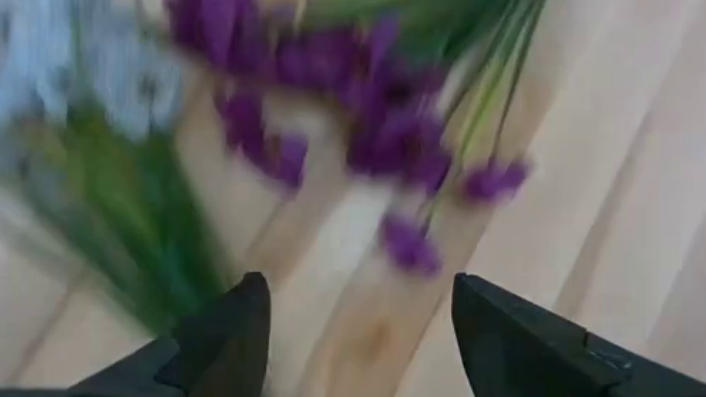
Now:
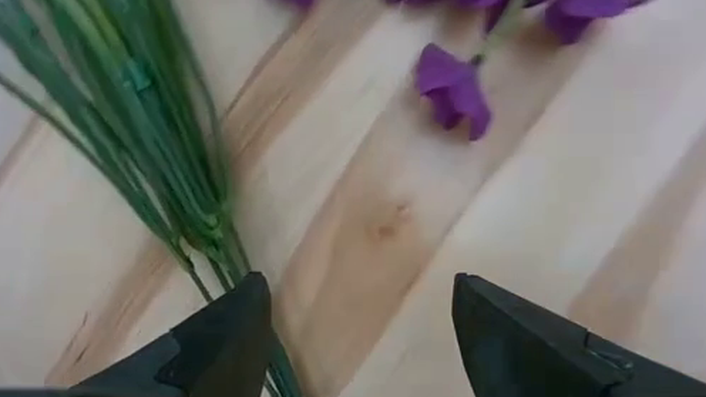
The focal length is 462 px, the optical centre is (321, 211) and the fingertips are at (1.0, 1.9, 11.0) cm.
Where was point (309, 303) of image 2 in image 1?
out of view
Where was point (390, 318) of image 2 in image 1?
out of view
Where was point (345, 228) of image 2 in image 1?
[338, 355]
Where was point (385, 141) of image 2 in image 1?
[364, 282]
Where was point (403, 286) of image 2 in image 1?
out of view
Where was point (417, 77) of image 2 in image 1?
[385, 231]
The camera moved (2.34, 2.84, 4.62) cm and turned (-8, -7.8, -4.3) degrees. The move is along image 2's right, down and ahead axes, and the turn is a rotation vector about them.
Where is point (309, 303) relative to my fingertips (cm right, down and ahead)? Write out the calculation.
Same point in image 1: out of view, so can't triangulate
Estimated depth ~ 15.6 cm
Right of the camera = (x - centre x) * depth / focal length = (309 - 321) * 15.6 / 462 = -0.4 cm
Down from the camera = (y - centre y) * depth / focal length = (303 - 211) * 15.6 / 462 = 3.1 cm
Offset = (right, down, depth) - fingertips = (-0.4, 3.1, 15.6) - (1.0, 1.9, 11.0) = (-1.4, 1.2, 4.6) cm
Would closing now pinch that exact spot? no
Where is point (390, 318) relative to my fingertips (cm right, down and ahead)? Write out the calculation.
Same point in image 1: out of view, so can't triangulate
Estimated depth ~ 15.4 cm
Right of the camera = (x - centre x) * depth / focal length = (390 - 321) * 15.4 / 462 = 2.3 cm
Down from the camera = (y - centre y) * depth / focal length = (318 - 211) * 15.4 / 462 = 3.6 cm
Offset = (right, down, depth) - fingertips = (2.3, 3.6, 15.4) - (1.0, 1.9, 11.0) = (1.3, 1.7, 4.4) cm
Would closing now pinch that exact spot? no
